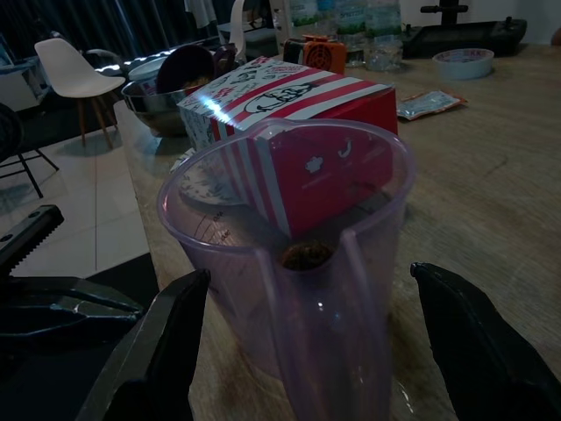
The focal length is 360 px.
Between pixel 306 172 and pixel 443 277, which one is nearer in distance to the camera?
pixel 443 277

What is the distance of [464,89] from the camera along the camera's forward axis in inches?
17.85

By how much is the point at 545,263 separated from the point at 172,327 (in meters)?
0.22

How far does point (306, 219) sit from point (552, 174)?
0.21 m

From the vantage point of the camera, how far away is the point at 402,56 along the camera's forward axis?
1.987ft

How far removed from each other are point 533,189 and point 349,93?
0.16 metres

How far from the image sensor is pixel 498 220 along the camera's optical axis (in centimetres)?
24.7

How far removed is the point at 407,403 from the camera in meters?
0.16

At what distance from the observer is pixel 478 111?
0.39 meters

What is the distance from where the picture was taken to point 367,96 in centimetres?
22.8

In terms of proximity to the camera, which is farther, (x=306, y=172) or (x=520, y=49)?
(x=520, y=49)

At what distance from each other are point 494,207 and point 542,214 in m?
0.03

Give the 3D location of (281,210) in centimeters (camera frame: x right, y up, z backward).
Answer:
(0.1, -0.2, -21.2)

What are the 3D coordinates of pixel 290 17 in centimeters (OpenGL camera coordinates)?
(1.9, 36.9, -68.3)

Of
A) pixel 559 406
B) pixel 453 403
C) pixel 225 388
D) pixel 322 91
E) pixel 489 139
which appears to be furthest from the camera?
pixel 489 139

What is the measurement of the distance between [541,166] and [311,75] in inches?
7.99

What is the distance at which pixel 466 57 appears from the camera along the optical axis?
51.2 cm

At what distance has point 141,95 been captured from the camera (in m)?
0.51

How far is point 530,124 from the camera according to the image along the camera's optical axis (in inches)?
13.64

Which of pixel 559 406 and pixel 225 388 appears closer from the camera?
pixel 559 406

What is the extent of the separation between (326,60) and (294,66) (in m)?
0.23

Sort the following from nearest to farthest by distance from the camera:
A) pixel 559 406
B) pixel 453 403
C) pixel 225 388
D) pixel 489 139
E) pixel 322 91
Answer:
pixel 559 406 → pixel 453 403 → pixel 225 388 → pixel 322 91 → pixel 489 139

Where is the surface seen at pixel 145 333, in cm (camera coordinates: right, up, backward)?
(-2.9, -2.8, -7.6)
